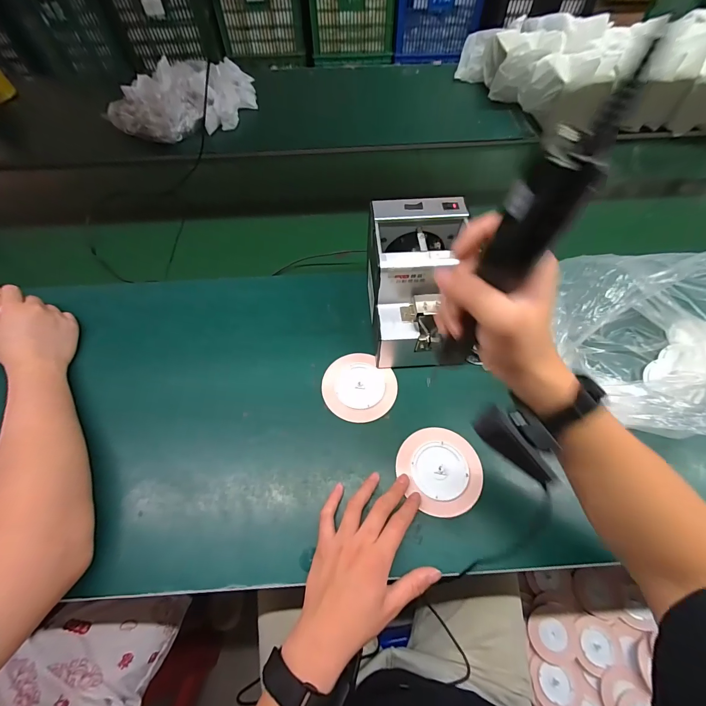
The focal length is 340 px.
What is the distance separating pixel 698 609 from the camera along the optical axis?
238 millimetres

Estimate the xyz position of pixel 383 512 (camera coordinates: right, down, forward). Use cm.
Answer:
(3.3, 17.2, 36.4)

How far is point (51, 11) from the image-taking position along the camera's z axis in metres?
1.455

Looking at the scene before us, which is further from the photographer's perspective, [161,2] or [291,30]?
[291,30]

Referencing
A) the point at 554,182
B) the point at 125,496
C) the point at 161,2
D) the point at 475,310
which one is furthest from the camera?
the point at 161,2

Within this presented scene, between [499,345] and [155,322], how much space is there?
49.3cm

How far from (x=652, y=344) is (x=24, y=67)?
8.667 ft

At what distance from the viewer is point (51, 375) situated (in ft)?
1.462

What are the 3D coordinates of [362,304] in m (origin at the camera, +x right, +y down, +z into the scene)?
(0.016, -0.078, 0.541)

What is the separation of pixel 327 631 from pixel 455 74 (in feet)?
4.046

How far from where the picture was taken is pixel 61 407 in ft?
1.392

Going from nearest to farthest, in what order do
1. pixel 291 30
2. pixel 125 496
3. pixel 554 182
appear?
pixel 554 182
pixel 125 496
pixel 291 30

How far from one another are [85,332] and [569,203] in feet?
2.039

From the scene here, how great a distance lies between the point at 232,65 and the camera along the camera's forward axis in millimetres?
876

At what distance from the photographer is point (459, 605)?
48.9 centimetres

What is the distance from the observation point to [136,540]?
0.377 m

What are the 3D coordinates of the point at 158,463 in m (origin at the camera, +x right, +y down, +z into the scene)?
(-0.243, 0.138, 0.419)

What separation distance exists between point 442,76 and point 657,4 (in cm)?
106.2

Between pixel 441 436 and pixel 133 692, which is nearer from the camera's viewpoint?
pixel 441 436

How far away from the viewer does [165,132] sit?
0.751m

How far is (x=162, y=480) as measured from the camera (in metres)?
0.411

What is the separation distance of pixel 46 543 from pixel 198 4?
7.134 feet

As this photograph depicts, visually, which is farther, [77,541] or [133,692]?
[133,692]
